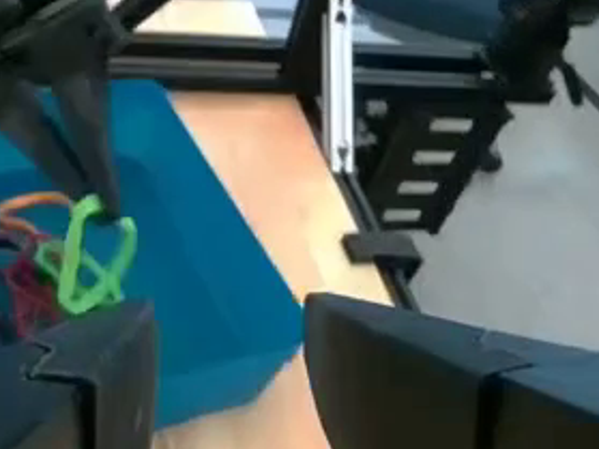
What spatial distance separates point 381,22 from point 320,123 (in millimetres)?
1151

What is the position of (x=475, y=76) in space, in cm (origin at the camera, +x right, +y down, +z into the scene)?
(17.6, -15.3, 75.8)

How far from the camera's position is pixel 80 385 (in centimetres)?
6.4

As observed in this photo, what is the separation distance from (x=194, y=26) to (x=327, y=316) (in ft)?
2.185

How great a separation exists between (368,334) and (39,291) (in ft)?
1.213

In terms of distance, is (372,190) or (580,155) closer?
(372,190)

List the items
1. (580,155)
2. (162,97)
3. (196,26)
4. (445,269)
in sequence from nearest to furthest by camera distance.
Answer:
(162,97)
(196,26)
(445,269)
(580,155)

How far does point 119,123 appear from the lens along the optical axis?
0.516 meters

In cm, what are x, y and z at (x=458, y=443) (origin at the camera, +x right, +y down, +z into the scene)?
(1.5, 2.1, 7.1)

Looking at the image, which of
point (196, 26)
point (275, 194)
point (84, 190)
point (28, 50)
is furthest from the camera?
point (196, 26)

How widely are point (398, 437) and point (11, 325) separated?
0.372m

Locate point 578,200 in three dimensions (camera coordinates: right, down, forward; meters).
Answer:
(0.784, -0.072, 2.193)

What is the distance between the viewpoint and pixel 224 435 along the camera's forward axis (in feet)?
1.326

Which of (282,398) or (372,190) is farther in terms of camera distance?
(372,190)

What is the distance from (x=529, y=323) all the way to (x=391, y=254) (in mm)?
1319

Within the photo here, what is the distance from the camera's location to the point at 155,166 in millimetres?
543

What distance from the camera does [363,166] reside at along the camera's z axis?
0.770 meters

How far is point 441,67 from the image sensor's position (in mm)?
761

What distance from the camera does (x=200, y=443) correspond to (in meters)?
0.395

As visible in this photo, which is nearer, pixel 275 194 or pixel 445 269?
pixel 275 194

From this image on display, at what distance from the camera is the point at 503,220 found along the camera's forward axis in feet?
6.660

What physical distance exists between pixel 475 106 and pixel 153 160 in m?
0.357

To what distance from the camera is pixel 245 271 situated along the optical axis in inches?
17.57
